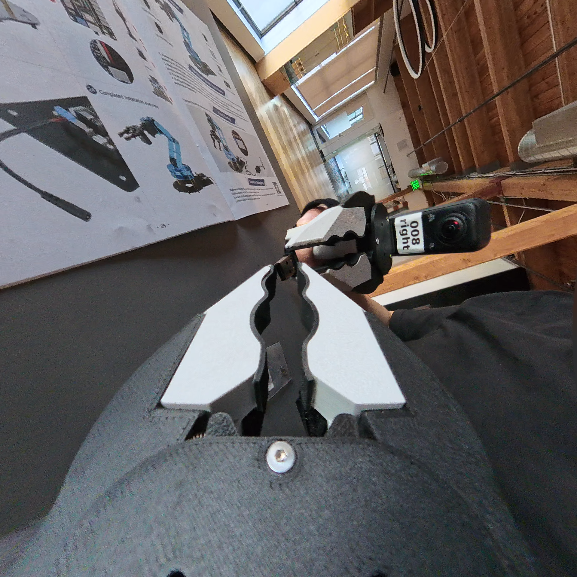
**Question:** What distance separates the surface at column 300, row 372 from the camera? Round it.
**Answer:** The distance from the camera to the surface at column 300, row 372 is 27 cm.

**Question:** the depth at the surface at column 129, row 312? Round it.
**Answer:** By my estimate, the surface at column 129, row 312 is 13 cm from the camera.

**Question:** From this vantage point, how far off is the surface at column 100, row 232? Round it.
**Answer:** Along the camera's viewing axis, the surface at column 100, row 232 is 13 cm out.

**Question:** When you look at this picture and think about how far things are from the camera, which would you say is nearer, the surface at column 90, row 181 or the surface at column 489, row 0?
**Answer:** Depth-wise, of the surface at column 90, row 181 and the surface at column 489, row 0, the nearer is the surface at column 90, row 181.

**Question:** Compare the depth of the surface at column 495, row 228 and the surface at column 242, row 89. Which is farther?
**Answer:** From the camera's viewpoint, the farther of the surface at column 495, row 228 and the surface at column 242, row 89 is the surface at column 495, row 228.

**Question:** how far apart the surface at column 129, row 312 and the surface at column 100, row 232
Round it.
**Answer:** The distance of the surface at column 129, row 312 from the surface at column 100, row 232 is about 5 cm.

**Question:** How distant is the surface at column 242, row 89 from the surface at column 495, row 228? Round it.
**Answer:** The actual distance between the surface at column 495, row 228 and the surface at column 242, row 89 is close to 596 cm.

